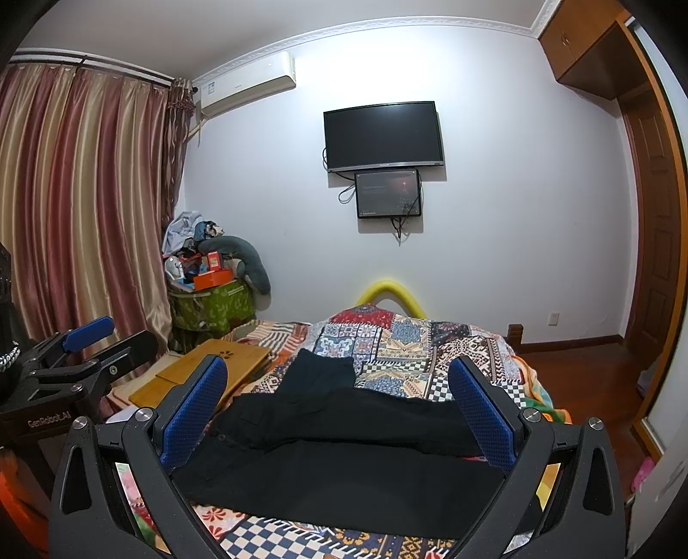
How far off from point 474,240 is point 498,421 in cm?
167.1

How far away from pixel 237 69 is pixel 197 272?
1642 mm

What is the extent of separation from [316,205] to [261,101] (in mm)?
996

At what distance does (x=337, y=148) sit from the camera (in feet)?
5.007

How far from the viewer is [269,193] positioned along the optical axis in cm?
179.7

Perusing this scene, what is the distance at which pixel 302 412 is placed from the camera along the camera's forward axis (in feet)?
1.653

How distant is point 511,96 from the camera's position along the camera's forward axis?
1.151 metres

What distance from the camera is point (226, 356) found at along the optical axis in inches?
37.20

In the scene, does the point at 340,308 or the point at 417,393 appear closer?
the point at 417,393

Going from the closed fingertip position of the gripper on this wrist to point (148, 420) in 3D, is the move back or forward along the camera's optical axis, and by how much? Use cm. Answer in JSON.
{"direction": "back", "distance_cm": 6.6}

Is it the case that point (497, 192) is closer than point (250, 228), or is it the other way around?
point (497, 192)

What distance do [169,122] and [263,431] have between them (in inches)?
92.68

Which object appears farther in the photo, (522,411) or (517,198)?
(517,198)

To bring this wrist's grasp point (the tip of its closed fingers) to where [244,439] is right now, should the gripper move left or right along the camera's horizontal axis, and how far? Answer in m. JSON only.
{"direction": "left", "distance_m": 0.199}

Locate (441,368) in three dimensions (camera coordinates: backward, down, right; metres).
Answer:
(-0.684, 0.235, 0.295)

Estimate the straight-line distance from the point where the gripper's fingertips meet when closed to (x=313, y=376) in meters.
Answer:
0.654

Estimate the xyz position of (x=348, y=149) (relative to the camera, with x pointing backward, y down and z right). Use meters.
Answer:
(-1.508, -0.842, 0.077)

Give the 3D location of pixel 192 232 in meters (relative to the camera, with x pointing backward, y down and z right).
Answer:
(-1.867, -0.414, -1.141)

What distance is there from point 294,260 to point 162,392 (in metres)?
1.319

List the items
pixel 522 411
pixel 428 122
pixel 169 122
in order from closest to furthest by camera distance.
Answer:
pixel 522 411, pixel 428 122, pixel 169 122

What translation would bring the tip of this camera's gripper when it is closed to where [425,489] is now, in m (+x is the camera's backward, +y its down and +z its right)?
(-0.163, 0.269, 0.132)

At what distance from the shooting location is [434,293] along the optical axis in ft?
5.420

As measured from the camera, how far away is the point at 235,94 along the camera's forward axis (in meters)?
1.563

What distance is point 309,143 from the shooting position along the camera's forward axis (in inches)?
64.26

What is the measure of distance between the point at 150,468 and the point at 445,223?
1.705 meters

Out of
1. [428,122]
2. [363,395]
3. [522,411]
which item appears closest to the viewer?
[522,411]

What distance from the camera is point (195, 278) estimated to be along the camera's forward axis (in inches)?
61.20
